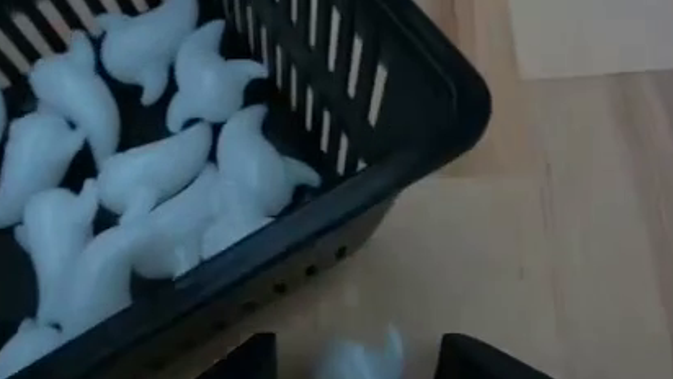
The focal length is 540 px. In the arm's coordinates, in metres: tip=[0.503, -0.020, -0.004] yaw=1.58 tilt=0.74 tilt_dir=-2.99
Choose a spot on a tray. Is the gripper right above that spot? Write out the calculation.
Tray: pixel (412, 147)
Spot straight below the gripper: (359, 355)
Offset right in the picture ≈ 0.009 m
Offset up in the picture ≈ 0.017 m
Picture right, in the arm's axes = (cos(yaw), sin(yaw)) = (cos(1.58), sin(1.58)) = (-0.009, 1.000)
Picture up, in the arm's axes = (-sin(yaw), cos(yaw)) = (-1.000, -0.009)
Move = offset right × picture right + offset up × picture up = 0.009 × (-0.009, 1.000) + 0.017 × (-1.000, -0.009) = (-0.017, 0.009) m
Goal = tip + move = (0.503, -0.020) + (-0.017, 0.009) = (0.486, -0.011) m
Distance to move = √((-0.017)² + 0.009²) = 0.019 m
Lined up (within 0.02 m)? 0.019 < 0.02, so yes
